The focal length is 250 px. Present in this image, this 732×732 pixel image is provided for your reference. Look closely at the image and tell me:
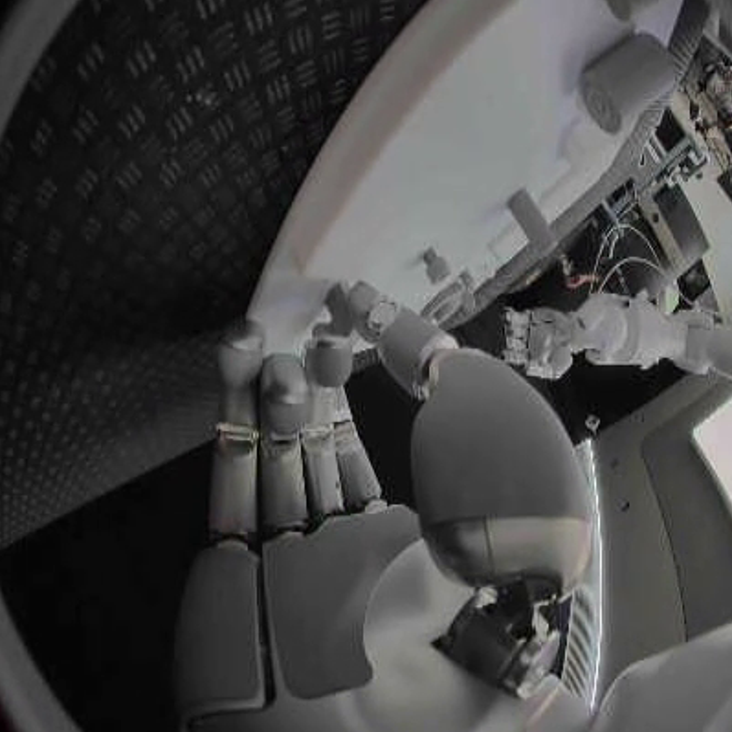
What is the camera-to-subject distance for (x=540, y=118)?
7.7cm

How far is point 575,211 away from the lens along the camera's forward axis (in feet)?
1.147

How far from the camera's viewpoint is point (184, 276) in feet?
0.254

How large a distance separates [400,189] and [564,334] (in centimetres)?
45.7

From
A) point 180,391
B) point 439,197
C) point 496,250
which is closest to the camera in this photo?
point 439,197

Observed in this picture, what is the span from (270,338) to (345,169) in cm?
9.2

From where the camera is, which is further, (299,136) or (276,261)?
(276,261)

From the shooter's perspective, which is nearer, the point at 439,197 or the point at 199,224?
the point at 199,224

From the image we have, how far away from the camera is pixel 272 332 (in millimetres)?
135

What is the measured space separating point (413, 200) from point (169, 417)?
17.5 cm

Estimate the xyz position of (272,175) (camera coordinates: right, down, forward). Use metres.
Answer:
(-0.032, -0.051, 0.071)

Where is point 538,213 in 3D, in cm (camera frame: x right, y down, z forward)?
(10.5, -7.7, 11.9)

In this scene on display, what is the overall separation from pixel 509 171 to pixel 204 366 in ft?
0.616

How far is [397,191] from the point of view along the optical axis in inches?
3.12

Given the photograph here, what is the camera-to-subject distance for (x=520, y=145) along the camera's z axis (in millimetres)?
87

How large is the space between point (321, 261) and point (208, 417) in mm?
151

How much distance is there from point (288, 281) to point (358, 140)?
0.060 m

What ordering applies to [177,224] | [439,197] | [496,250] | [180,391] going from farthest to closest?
1. [496,250]
2. [180,391]
3. [439,197]
4. [177,224]

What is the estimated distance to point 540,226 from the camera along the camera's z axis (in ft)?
0.390

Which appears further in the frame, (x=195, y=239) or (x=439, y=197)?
(x=439, y=197)

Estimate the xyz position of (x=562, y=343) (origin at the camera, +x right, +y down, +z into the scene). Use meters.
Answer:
(0.364, -0.033, 0.369)

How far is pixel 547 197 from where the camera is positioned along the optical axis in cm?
18.7

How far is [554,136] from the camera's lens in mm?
99
